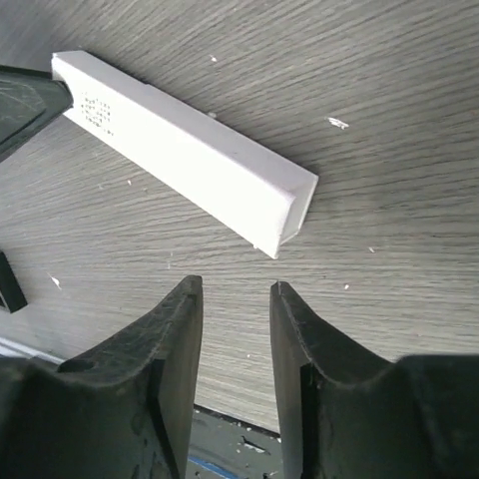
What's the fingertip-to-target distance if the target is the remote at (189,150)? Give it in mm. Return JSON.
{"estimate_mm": 64}

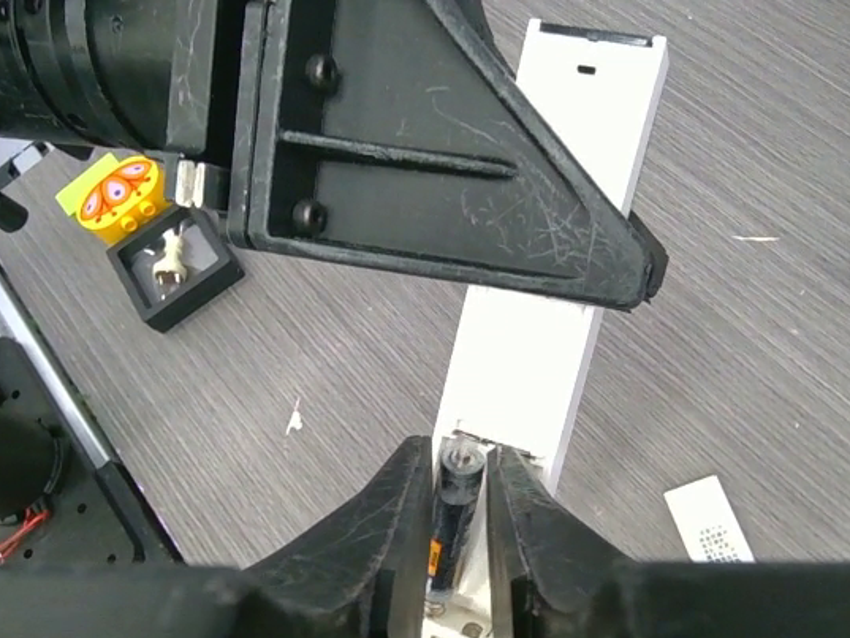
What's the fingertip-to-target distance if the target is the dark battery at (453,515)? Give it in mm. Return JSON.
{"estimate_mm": 13}

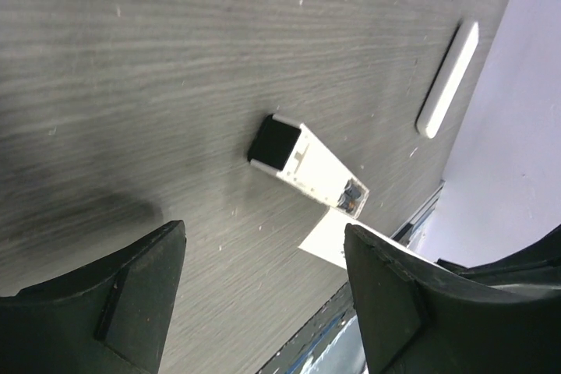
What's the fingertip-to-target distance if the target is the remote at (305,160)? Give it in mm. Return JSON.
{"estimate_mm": 53}

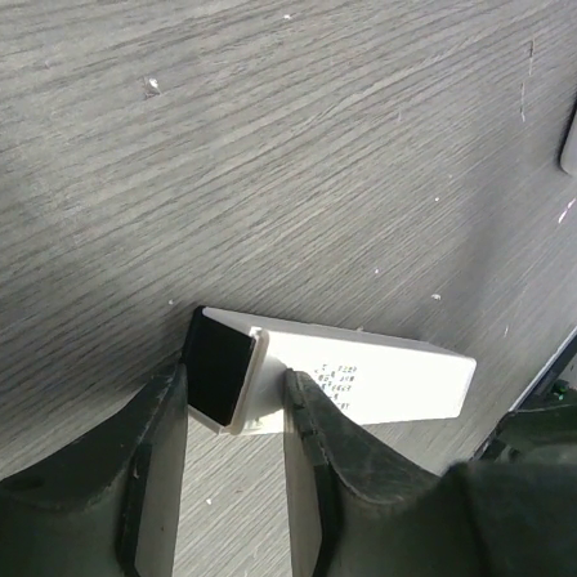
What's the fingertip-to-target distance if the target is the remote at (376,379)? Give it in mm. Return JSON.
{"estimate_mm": 62}

